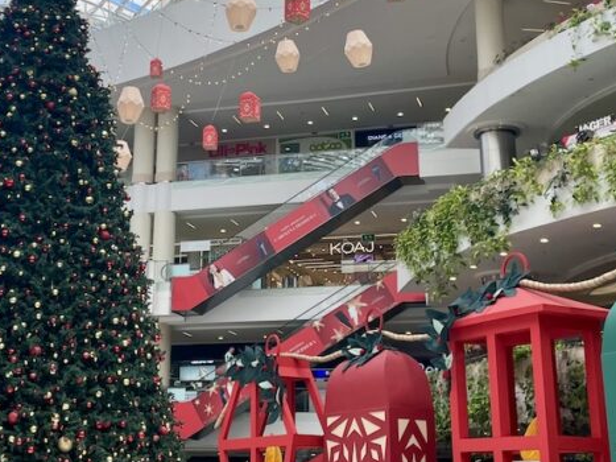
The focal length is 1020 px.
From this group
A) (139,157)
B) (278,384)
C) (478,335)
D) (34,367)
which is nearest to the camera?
(34,367)

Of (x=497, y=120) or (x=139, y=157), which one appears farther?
(x=139, y=157)

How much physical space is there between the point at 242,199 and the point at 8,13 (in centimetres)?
1973

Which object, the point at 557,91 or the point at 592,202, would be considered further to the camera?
the point at 557,91

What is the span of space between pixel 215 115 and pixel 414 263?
14.7m

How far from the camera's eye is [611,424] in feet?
33.0

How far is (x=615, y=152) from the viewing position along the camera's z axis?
1765 cm

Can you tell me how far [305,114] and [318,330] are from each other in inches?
508

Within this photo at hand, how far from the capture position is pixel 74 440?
966cm

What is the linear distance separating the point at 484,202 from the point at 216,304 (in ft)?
35.4

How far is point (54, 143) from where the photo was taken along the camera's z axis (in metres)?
10.6

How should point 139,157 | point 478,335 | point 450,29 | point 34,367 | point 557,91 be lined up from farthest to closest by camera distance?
point 139,157 → point 450,29 → point 557,91 → point 478,335 → point 34,367

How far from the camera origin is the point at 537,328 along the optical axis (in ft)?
35.6

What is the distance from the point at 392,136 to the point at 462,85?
6.35 metres

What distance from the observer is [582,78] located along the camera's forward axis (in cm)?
2156

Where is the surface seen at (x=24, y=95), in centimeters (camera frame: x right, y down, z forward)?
(-298, -142, 1052)

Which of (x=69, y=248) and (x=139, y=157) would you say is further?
(x=139, y=157)

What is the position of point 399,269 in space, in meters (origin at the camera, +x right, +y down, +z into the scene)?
(2.08, 0.88, 24.02)

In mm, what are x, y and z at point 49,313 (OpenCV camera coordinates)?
(-2526, 804, 9917)

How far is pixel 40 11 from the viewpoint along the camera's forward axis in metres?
11.1

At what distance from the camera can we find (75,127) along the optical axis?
1081cm

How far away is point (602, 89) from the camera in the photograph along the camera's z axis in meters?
22.5

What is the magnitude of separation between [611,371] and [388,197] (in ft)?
63.7
